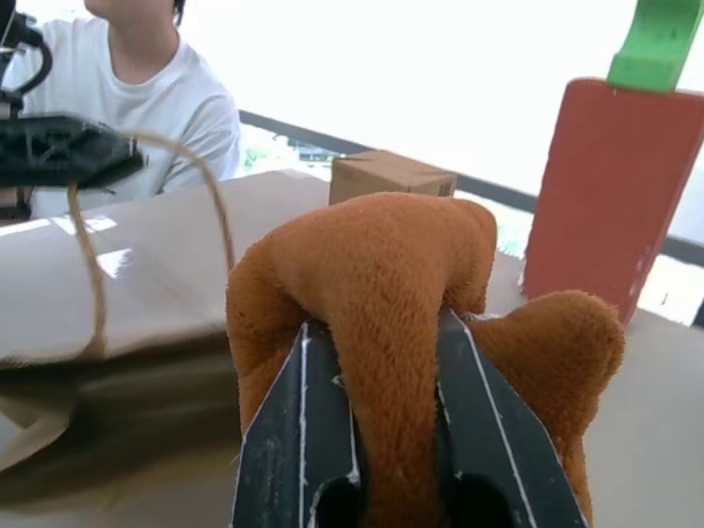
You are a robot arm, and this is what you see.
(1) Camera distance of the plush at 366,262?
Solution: 0.08 metres
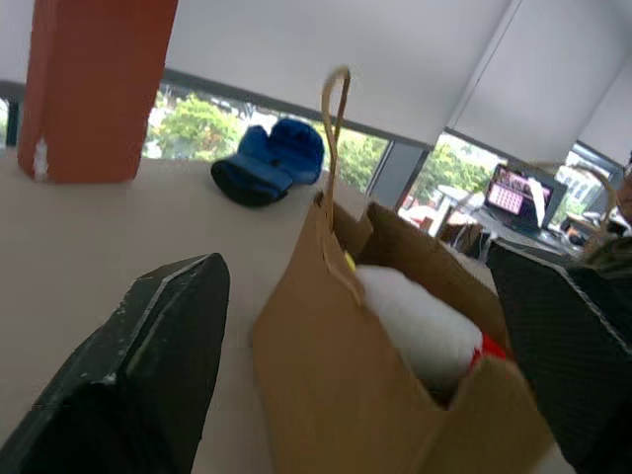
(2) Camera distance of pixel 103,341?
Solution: 0.06 metres
